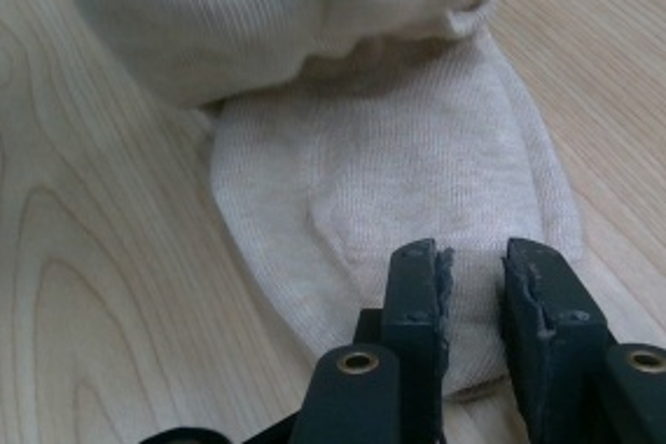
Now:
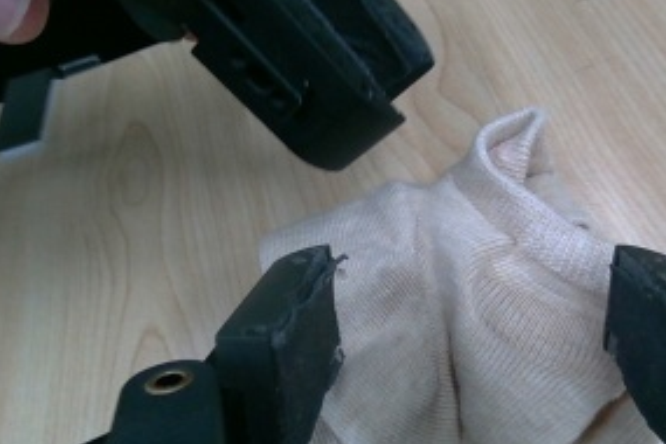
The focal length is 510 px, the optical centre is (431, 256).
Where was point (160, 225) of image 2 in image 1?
[32, 101]
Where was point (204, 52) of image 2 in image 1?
moved
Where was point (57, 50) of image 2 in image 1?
out of view
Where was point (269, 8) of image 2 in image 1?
moved
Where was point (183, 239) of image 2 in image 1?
[61, 108]
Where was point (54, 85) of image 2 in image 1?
out of view
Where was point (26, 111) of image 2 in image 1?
out of view
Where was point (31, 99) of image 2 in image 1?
out of view
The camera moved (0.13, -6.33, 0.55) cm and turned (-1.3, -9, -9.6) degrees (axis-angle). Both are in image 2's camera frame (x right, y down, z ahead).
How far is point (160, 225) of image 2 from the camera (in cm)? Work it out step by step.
Match in image 1: (32, 101)
Lens distortion: small
With the camera's turn undone = (32, 101) rotated by (1.3, 9, 9.6) degrees = (173, 51)
Parallax in y = 51 - 225 = -174 px
Pixels from centre = 51 - 256 = -205 px
Depth = (focal length * move down - pixels from centre * move ahead) / parallax = (510 * (-6.33) - (-205) * 0.55) / (-174) = (-3228.3 - (-112.75)) / (-174) = -3115.55 / (-174) = 17.9 cm
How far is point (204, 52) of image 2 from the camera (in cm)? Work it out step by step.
Match in image 1: it moved, so can't triangulate
Depth by eye ≈ 10.1 cm
